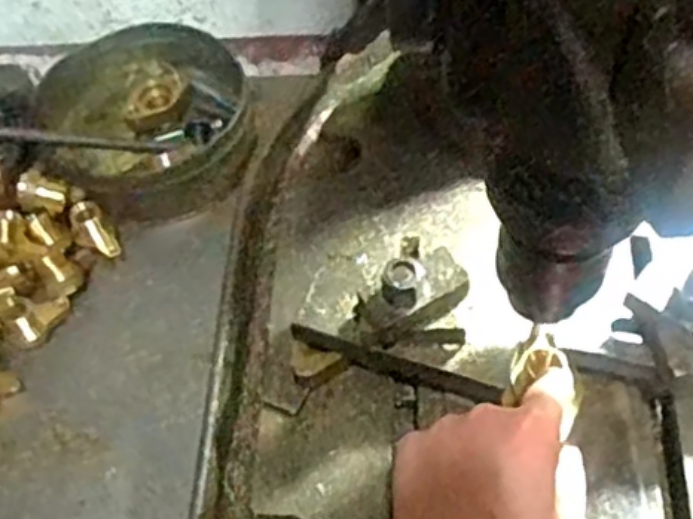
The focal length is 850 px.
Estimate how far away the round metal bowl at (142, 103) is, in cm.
64.2
